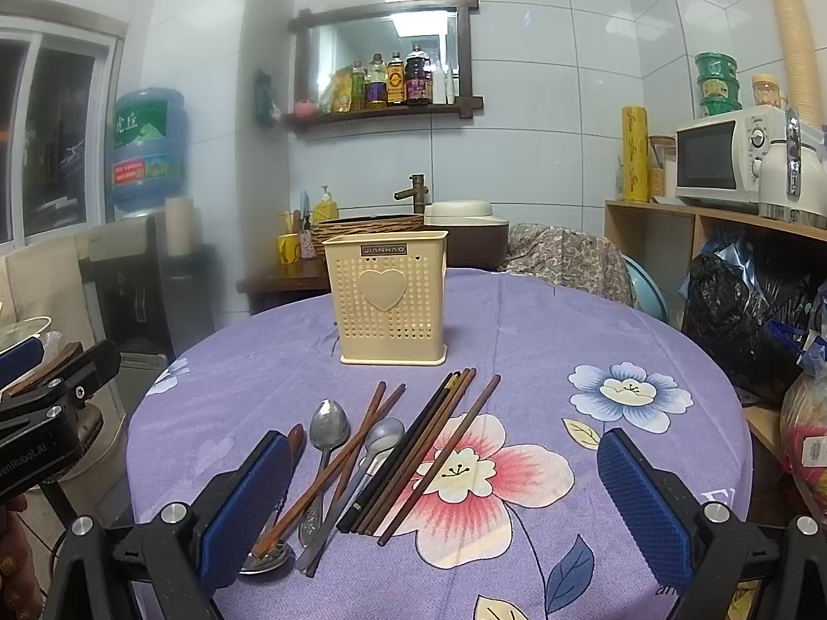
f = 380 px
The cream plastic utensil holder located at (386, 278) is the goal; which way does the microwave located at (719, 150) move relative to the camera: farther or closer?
Closer
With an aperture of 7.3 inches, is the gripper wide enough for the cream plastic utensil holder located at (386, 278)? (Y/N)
Y
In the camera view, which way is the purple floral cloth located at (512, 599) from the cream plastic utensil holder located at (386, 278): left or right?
Right
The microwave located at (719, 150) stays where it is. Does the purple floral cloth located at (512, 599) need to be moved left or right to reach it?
Right
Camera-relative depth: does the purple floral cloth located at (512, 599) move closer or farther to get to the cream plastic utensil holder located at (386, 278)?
Farther
